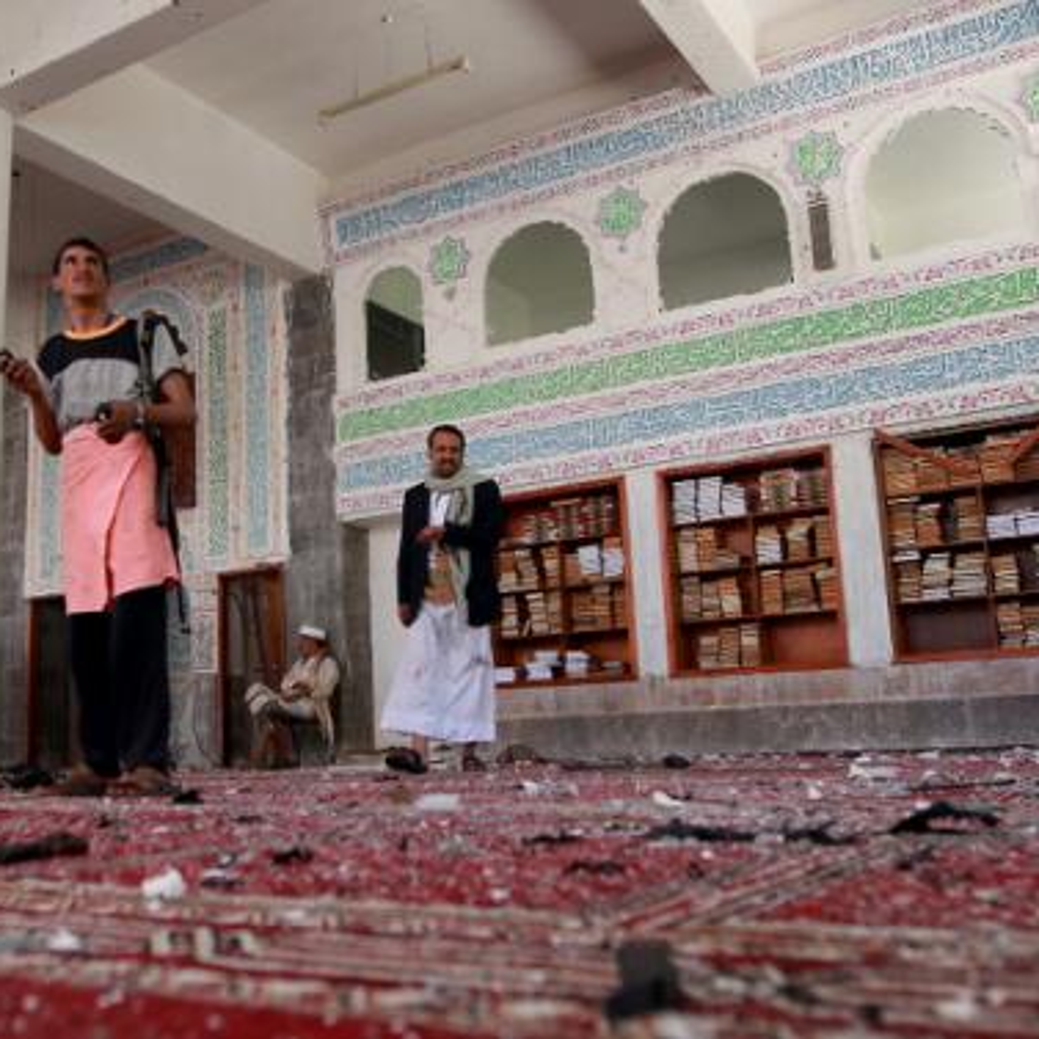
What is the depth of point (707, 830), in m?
1.68
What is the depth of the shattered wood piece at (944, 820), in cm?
171.7
